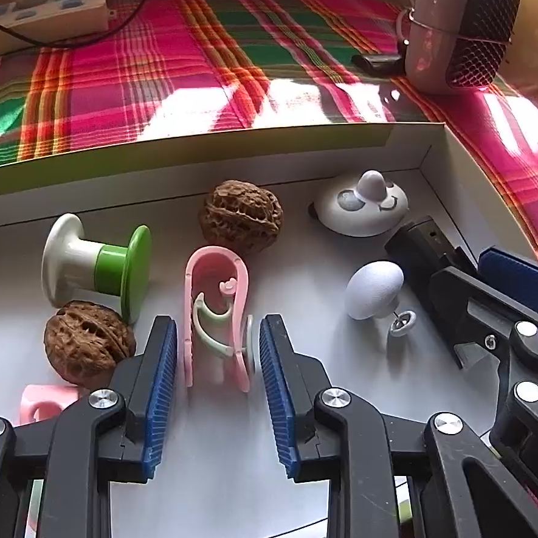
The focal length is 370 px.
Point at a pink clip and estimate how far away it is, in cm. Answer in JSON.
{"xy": [214, 269], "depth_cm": 13.2}
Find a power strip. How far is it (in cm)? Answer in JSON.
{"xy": [72, 11], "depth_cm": 25.0}
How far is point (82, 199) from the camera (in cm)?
15.2
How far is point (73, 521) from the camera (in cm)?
4.4
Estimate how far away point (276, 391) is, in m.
0.089
